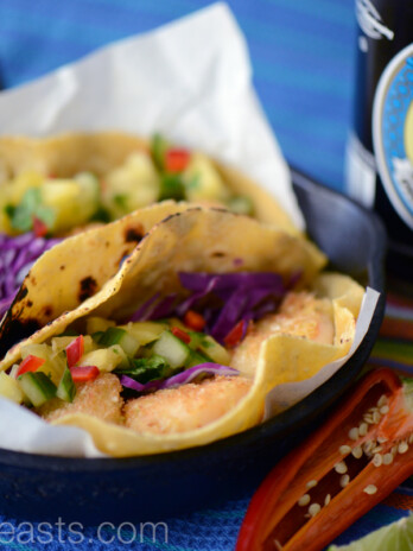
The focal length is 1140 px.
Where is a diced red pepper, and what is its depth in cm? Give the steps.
Pixel: (75, 350)
Endpoints: (69, 367), (81, 335)
Span in the image = sqrt((81 - 69)**2 + (367 - 335)**2) = 34 px
Actual span ~ 1.1 cm
Distance = focal length * actual span / span in the image = 1140 * 1.1 / 34 = 36.9 cm
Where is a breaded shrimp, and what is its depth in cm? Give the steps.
Pixel: (185, 405)
Endpoints: (125, 422), (249, 387)
Span in the image = sqrt((249 - 125)**2 + (422 - 387)**2) = 129 px
Actual span ~ 4.1 cm
Distance = focal length * actual span / span in the image = 1140 * 4.1 / 129 = 36.2 cm
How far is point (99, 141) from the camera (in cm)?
51.8
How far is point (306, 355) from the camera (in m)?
0.370
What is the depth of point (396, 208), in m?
0.477
